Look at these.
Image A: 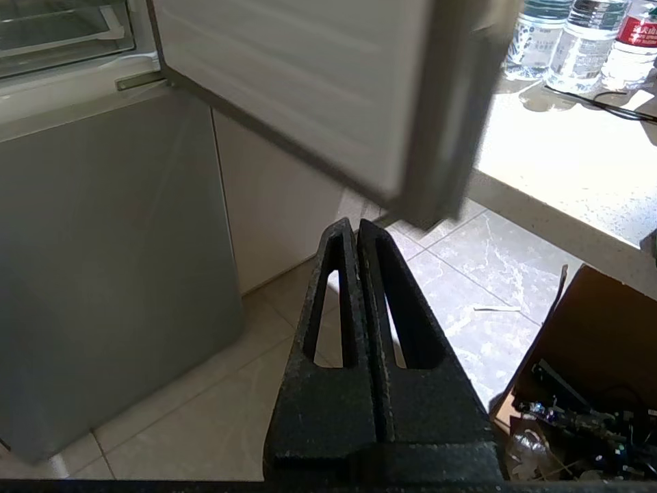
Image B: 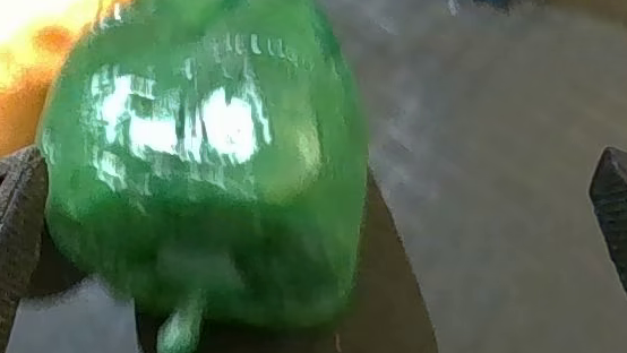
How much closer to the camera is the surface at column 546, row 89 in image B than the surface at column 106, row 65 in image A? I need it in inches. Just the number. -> 19.4
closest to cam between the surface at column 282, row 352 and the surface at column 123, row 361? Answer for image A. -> surface at column 123, row 361
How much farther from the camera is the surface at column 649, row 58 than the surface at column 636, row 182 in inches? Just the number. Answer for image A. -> 5.8
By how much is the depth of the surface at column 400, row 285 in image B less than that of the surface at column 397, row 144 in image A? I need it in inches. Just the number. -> 7.7
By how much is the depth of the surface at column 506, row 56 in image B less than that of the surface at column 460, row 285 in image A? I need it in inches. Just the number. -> 49.7
